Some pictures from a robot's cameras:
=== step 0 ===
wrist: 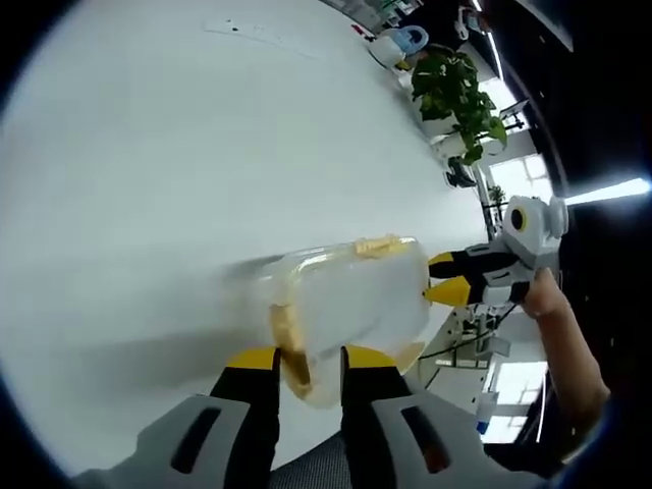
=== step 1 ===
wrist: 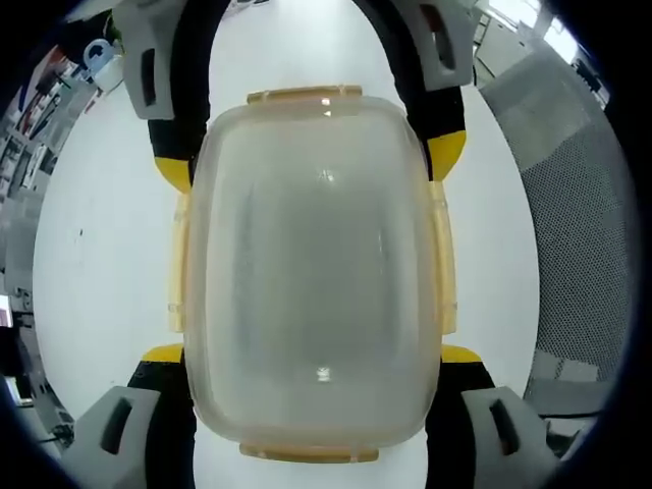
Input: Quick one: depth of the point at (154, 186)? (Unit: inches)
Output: 6.7 inches
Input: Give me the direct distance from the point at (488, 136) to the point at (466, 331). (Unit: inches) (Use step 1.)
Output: 8.4 inches
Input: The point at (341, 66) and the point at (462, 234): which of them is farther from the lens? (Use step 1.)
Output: the point at (341, 66)
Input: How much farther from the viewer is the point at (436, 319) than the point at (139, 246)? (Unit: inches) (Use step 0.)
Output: 11.1 inches
